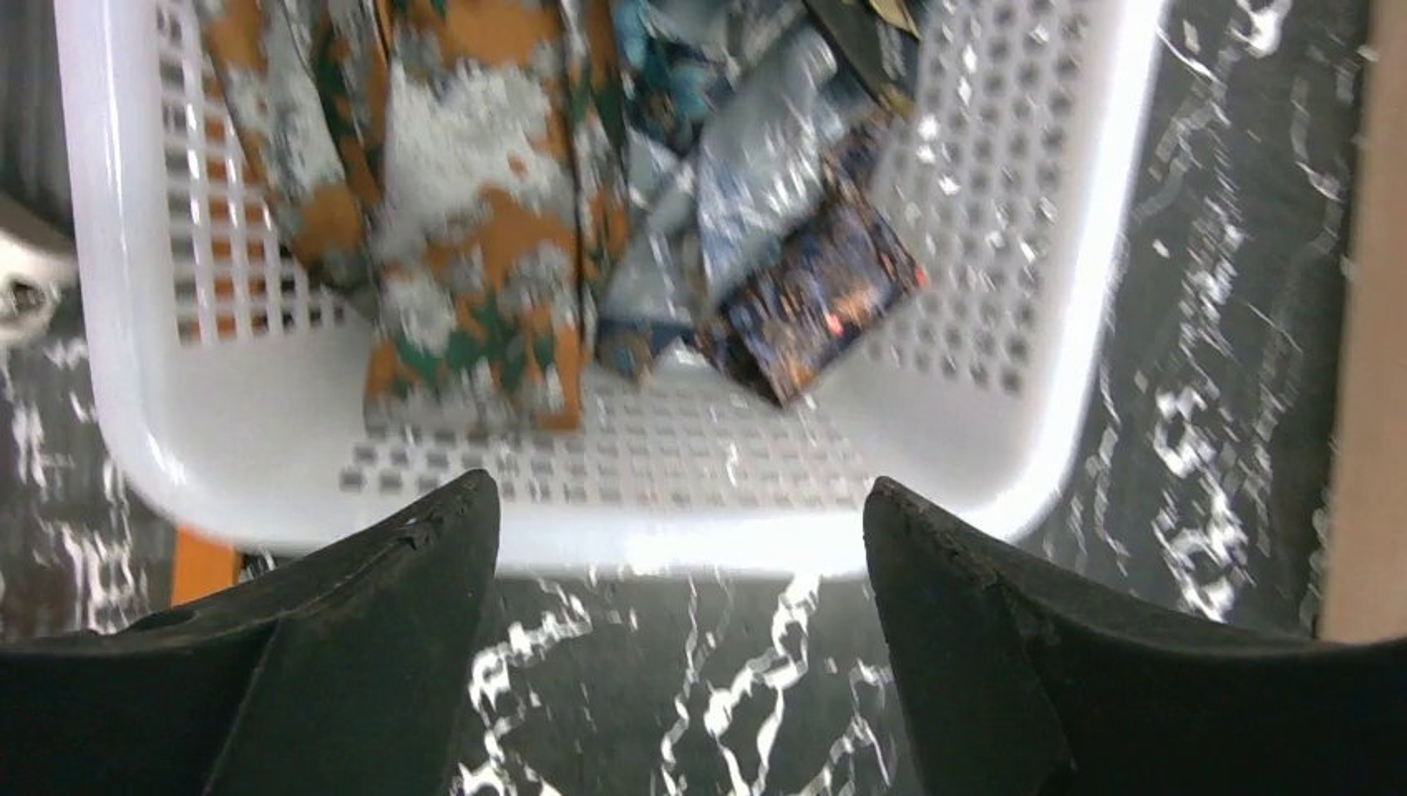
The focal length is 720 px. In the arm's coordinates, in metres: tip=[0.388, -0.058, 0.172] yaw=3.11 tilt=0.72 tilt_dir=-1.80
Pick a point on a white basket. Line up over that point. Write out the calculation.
White basket: pixel (705, 480)
Going straight down, the gripper lands at: (629, 401)
Gap right in the image ~ 0.020 m
Gap up in the image ~ -0.017 m
Image right, in the arm's axes = (cos(yaw), sin(yaw)) = (cos(3.11), sin(3.11)) = (-1.000, 0.032)
Image up, in the arm's axes = (-sin(yaw), cos(yaw)) = (-0.032, -1.000)
Move = gap right * image right + gap up * image up = 0.020 * (-1.000, 0.032) + (-0.017) * (-0.032, -1.000) = (-0.019, 0.018) m
New position = tip + move = (0.388, -0.058) + (-0.019, 0.018) = (0.369, -0.040) m
Length of the move = sqrt((-0.019)**2 + 0.018**2) = 0.026 m
Lined up before the move (within 0.02 m)? 0.026 >= 0.02, so no
